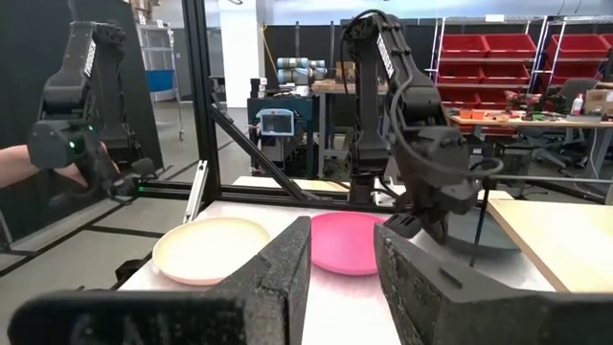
[request] How much further from the lens than the spot at pixel (80, 230) is the spot at pixel (144, 202) in feet? Just the number.
[reply] 1.5
[request] Is the spot at pixel (167, 132) more than 30 feet from where the picture was taken? (yes/no)
[reply] no
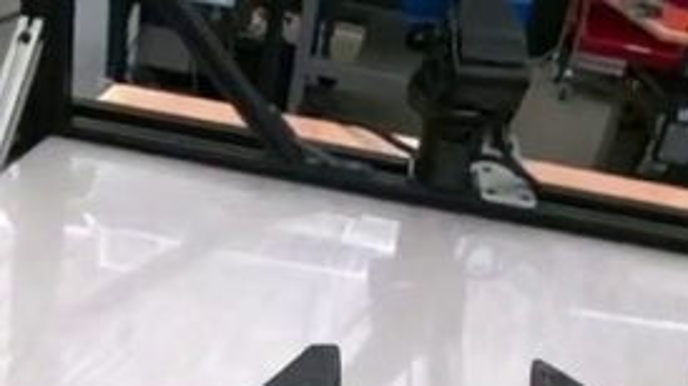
[request] How much further from the lens than the spot at pixel (199, 131) is the spot at pixel (598, 111) in feet? Just the number.
[reply] 10.1
[request] Is the spot at pixel (84, 181) more than 3 feet from where the picture was taken? (yes/no)
[reply] no
